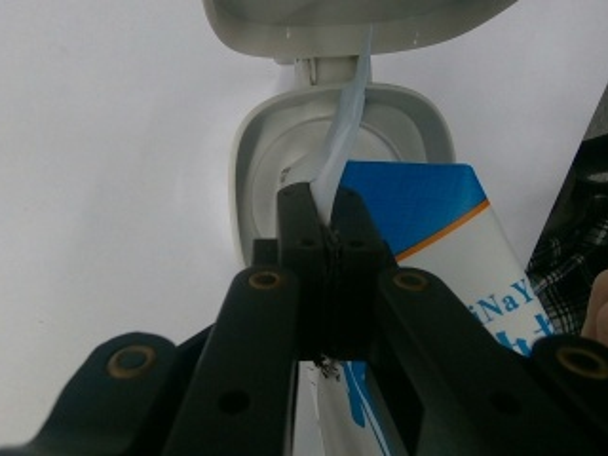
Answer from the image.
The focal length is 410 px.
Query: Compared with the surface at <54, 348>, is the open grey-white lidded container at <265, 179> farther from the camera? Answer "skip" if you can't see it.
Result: no
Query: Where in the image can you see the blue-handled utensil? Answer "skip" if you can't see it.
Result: skip
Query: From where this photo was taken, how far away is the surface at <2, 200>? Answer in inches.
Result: 8.2 inches
